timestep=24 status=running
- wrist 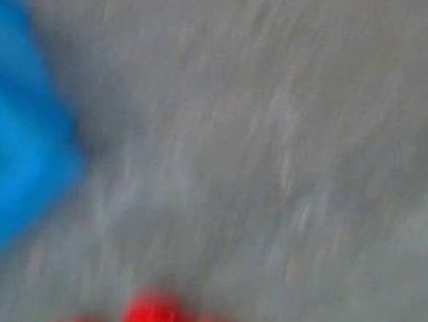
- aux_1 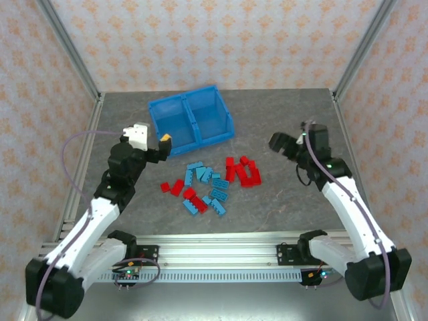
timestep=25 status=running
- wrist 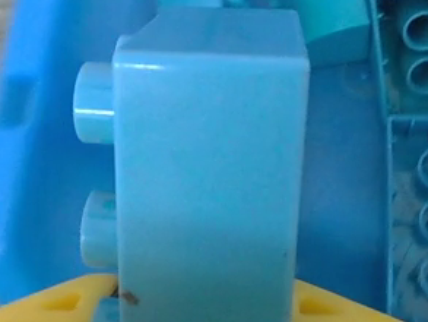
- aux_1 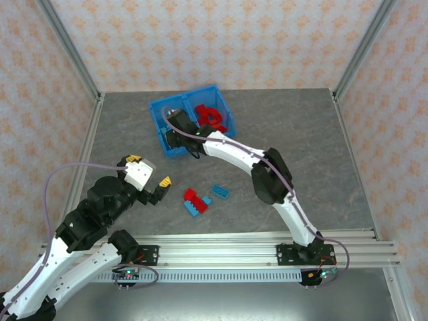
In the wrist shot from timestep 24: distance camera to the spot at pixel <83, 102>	442 millimeters
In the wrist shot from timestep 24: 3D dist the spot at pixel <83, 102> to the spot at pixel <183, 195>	125 millimeters
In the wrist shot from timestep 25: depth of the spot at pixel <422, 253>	179 millimeters
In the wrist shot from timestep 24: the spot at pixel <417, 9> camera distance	339 millimeters
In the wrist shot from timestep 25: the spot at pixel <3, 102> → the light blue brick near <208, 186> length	73 millimeters
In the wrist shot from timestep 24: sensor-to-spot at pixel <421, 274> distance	299 millimeters
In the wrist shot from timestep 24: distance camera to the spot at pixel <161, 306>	333 millimeters
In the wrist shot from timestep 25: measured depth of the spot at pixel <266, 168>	58 millimeters
